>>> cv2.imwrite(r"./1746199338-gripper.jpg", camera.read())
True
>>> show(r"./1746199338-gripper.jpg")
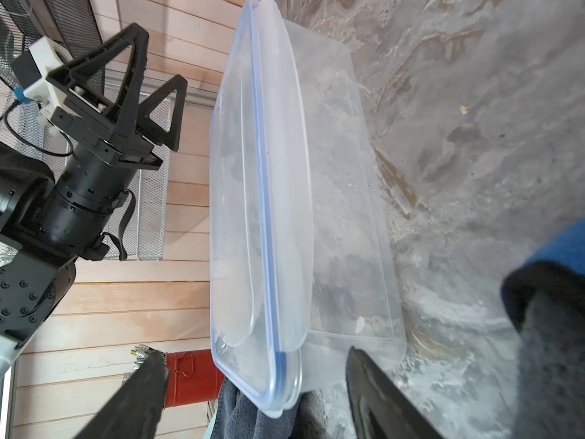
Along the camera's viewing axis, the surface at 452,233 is 14.1 centimeters out.
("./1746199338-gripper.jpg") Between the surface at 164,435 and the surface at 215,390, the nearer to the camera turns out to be the surface at 215,390.
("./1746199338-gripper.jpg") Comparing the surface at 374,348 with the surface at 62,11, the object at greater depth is the surface at 62,11.
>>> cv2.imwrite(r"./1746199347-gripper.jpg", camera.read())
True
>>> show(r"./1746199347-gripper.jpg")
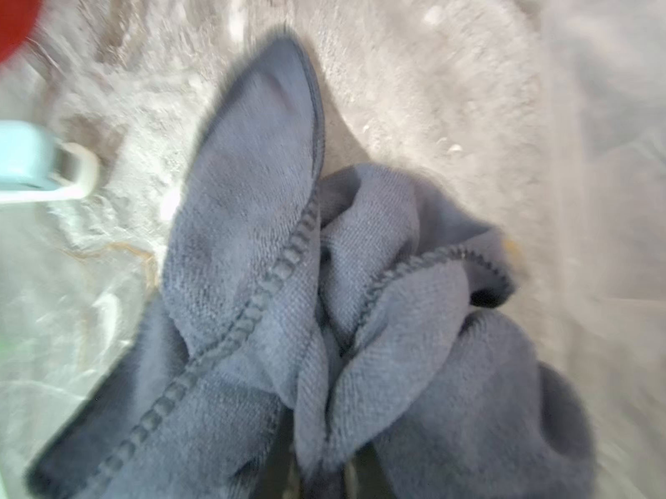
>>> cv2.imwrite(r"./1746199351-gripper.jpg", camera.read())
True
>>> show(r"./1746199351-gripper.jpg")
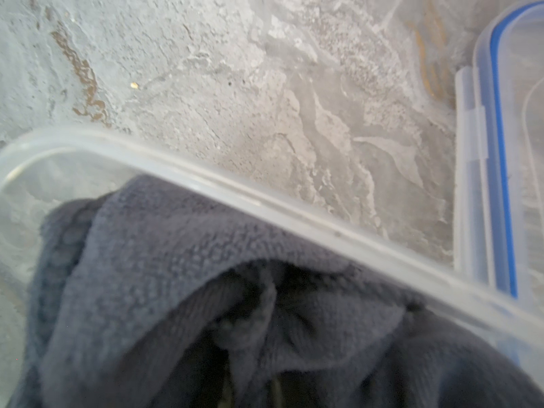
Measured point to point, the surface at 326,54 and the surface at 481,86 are 7.3 centimeters apart.
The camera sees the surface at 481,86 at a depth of 11.5 centimeters.
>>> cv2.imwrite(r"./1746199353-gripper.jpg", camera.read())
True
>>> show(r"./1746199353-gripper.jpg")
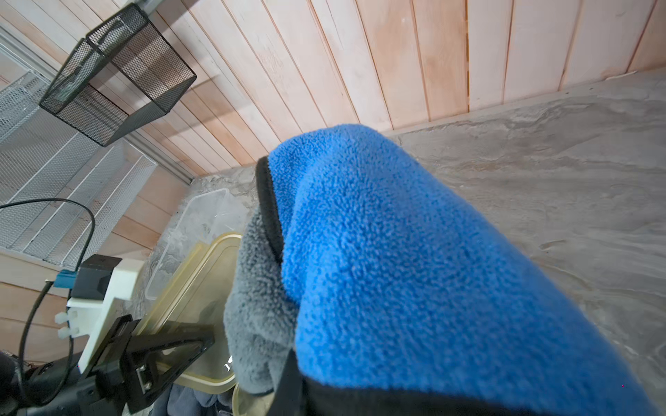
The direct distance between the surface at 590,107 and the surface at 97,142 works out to 97.2 centimeters.
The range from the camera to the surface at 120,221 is 72.1 centimeters.
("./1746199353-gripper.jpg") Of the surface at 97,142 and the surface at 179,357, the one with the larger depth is the surface at 97,142.
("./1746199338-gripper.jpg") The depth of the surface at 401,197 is 16.8 centimeters.
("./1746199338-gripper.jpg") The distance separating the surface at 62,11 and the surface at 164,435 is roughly 85.4 centimeters.
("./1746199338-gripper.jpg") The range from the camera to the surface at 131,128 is 19.7 centimeters.
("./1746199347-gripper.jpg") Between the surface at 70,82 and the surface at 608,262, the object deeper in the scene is the surface at 70,82.
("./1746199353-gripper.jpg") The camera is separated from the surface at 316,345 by 6.3 centimeters.
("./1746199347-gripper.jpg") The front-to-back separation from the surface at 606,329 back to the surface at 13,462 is 2.1 centimeters.
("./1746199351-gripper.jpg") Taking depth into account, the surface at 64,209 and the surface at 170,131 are 6.9 centimeters apart.
